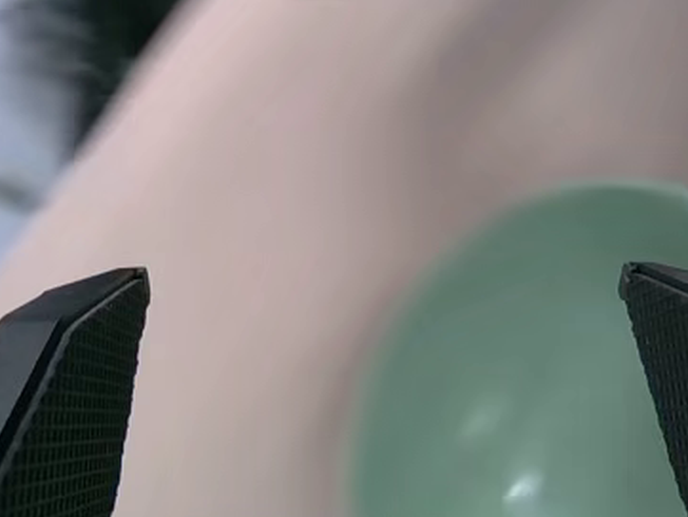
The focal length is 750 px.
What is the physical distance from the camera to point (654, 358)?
0.100 m

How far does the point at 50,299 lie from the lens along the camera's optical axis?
0.084 metres

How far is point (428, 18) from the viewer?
39.9 cm

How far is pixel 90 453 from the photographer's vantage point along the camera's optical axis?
0.079 meters

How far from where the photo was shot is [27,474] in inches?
2.51

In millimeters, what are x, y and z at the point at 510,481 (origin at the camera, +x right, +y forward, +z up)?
(55, 253, -74)

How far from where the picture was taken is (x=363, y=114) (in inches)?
16.11

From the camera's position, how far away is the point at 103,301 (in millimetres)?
84

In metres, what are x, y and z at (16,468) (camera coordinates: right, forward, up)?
(-0.027, 0.062, -0.018)

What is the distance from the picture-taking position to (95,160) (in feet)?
2.266

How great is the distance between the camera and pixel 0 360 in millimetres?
70
